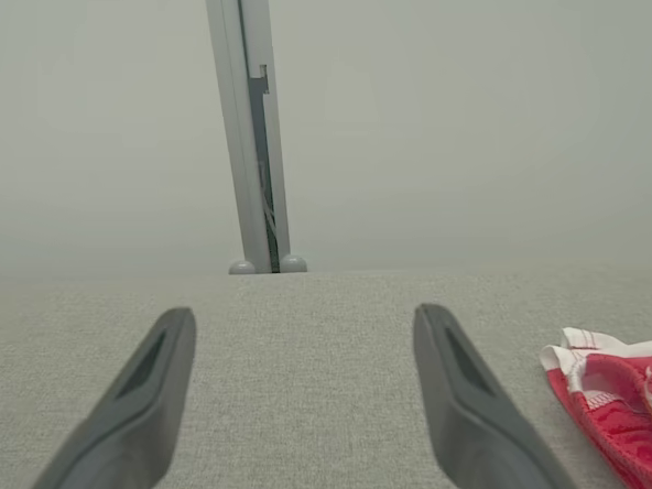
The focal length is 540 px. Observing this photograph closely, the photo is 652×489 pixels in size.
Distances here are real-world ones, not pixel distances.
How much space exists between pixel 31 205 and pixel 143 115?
21.1cm

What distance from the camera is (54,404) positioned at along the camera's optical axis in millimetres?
304

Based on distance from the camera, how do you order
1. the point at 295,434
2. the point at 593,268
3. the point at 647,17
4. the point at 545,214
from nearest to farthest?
the point at 295,434, the point at 593,268, the point at 647,17, the point at 545,214

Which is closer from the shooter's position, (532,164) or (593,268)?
(593,268)

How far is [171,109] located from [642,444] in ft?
2.006

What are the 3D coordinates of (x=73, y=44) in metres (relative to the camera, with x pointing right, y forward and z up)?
(-0.307, 0.654, 0.242)

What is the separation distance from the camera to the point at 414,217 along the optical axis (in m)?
0.745

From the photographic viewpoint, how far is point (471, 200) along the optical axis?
73.3 centimetres

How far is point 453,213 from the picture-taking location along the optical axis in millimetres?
741

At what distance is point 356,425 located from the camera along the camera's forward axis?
28.4 cm

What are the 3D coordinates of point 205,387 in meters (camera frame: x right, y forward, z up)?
(-0.072, 0.316, -0.085)

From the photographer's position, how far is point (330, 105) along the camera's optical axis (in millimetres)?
689

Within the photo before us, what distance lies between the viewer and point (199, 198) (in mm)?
729

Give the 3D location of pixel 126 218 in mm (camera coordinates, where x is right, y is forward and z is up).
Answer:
(-277, 739, 36)

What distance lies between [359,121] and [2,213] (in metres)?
0.506

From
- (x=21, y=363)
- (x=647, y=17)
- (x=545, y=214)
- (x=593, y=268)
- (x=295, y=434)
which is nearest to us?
(x=295, y=434)

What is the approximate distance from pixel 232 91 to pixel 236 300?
0.349 meters

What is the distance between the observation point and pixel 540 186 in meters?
0.724

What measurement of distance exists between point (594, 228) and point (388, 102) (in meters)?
0.325

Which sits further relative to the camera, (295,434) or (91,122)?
(91,122)

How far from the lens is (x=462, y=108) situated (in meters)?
0.687

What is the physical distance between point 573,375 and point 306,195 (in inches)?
19.81

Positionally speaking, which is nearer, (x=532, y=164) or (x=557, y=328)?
(x=557, y=328)
